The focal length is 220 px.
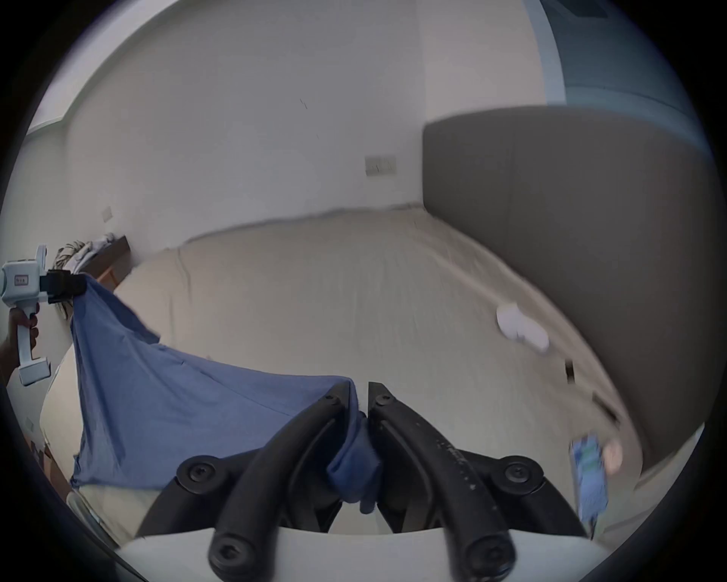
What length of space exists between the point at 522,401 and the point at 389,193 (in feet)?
3.96

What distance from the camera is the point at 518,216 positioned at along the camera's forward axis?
0.48m

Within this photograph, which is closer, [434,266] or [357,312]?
[357,312]

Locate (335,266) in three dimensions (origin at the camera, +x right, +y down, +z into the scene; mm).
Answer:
(-86, -79, 652)

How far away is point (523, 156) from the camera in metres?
0.38

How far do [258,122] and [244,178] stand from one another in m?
0.33

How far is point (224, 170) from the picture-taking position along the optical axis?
946mm

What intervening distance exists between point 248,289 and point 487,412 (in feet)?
2.14

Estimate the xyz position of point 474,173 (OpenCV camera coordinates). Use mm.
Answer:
(395, -422, 629)

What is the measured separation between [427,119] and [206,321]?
140.1cm

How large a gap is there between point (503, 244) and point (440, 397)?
52.5 cm

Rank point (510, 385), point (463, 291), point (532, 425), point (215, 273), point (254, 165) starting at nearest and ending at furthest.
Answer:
1. point (532, 425)
2. point (510, 385)
3. point (463, 291)
4. point (215, 273)
5. point (254, 165)

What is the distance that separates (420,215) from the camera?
1036 mm

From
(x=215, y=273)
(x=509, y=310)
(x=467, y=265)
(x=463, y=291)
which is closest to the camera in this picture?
(x=509, y=310)

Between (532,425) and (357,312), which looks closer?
(532,425)

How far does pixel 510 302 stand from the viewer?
454mm

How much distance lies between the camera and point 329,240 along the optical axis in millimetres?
824

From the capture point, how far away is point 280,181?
105.8cm

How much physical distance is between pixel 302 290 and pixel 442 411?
435 mm

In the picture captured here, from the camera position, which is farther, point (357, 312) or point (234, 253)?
point (234, 253)

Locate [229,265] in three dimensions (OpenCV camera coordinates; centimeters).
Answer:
(-52.1, -10.4, 72.7)

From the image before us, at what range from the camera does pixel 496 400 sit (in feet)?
0.90

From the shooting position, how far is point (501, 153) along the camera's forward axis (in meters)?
0.46
